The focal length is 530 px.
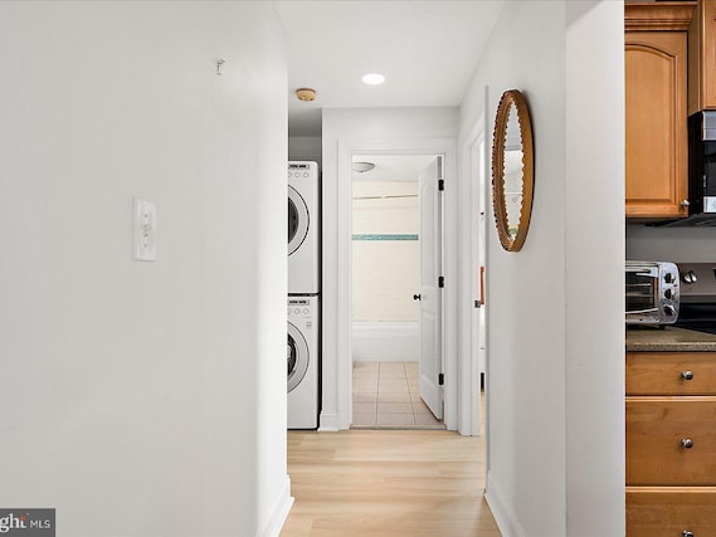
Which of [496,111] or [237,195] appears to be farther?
[496,111]

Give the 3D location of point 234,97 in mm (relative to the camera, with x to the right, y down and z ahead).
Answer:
(-403, -559, 1749)

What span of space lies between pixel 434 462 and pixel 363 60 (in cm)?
243

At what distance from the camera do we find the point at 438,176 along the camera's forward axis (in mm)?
4076

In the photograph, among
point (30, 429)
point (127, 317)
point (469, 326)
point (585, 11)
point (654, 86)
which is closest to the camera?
point (30, 429)

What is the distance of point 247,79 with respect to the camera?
192cm

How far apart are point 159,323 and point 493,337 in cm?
191

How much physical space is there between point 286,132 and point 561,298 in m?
1.68

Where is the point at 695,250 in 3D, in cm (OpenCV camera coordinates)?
(168, -9, 260)

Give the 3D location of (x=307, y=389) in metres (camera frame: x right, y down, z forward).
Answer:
(-0.37, 0.89, 3.94)

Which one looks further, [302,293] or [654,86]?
[302,293]

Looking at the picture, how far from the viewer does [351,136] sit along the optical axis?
397 cm

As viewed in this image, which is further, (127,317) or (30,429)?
(127,317)

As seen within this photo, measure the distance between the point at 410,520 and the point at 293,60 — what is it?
8.30ft

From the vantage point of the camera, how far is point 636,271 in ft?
7.01

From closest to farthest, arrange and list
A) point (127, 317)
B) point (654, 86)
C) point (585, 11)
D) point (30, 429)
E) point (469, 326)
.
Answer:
point (30, 429) → point (127, 317) → point (585, 11) → point (654, 86) → point (469, 326)

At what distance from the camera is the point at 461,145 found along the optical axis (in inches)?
149

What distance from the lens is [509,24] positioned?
7.62 feet

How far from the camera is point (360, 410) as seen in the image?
4.53 m

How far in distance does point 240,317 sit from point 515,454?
129cm

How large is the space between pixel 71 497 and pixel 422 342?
3997mm

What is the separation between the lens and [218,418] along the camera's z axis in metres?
1.58

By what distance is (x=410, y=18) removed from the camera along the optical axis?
2.53 metres
